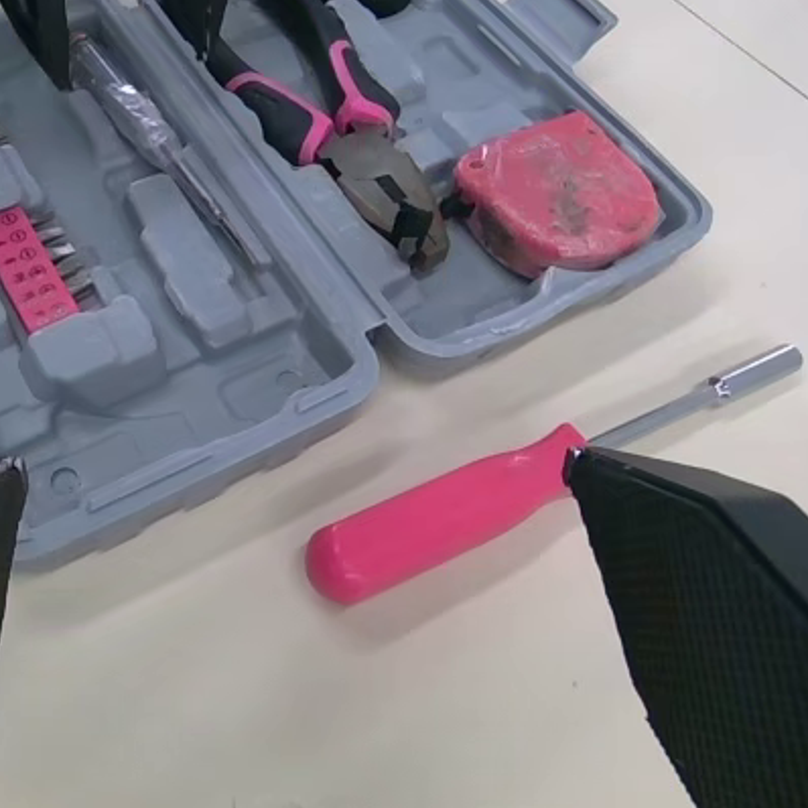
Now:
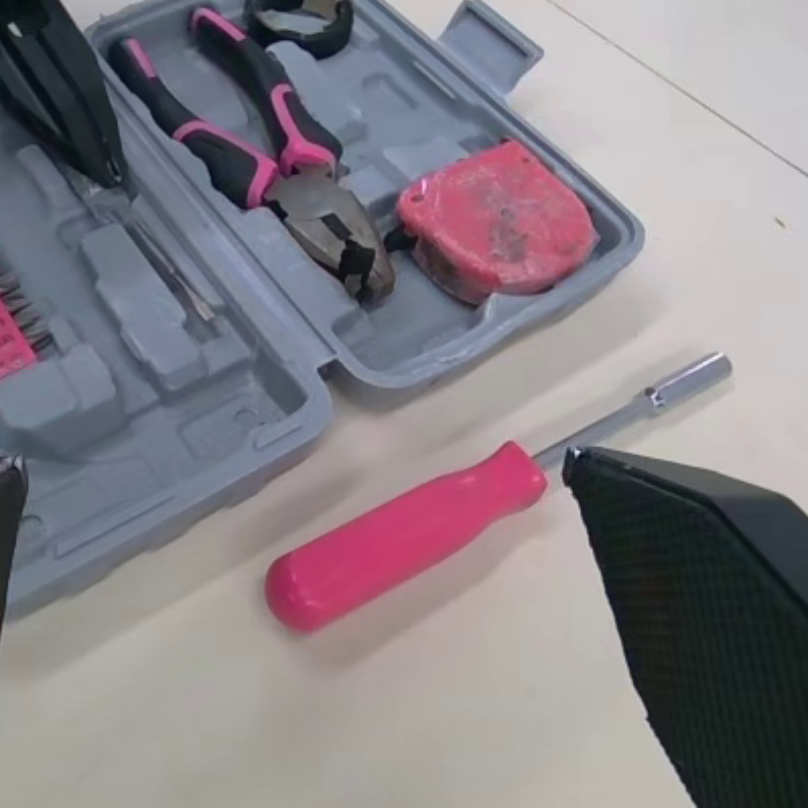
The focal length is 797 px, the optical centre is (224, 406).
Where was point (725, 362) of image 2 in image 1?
[796, 354]
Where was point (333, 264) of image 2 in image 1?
[387, 227]
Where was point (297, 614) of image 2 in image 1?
[336, 586]
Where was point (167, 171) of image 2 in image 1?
[219, 122]
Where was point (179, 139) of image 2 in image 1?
[233, 90]
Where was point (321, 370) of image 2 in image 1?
[369, 334]
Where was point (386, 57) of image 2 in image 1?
[449, 20]
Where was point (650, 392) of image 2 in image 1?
[715, 381]
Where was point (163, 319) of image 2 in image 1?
[208, 274]
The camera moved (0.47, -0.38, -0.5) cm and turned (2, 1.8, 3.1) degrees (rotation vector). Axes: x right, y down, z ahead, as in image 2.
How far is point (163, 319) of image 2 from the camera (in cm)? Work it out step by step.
Same point in image 1: (208, 274)
Lens distortion: small
Without the rotation = (208, 274) rotated by (-2, -1.8, -3.1) degrees = (177, 304)
Shift in y = 304 - 319 = -15 px
Pixels from centre = 304 - 406 = -102 px
Depth = (focal length * move down - pixels from centre * move ahead) / shift = (797 * (-0.38) - (-102) * (-0.5)) / (-15) = (-302.86 - 51) / (-15) = -353.86 / (-15) = 23.6 cm
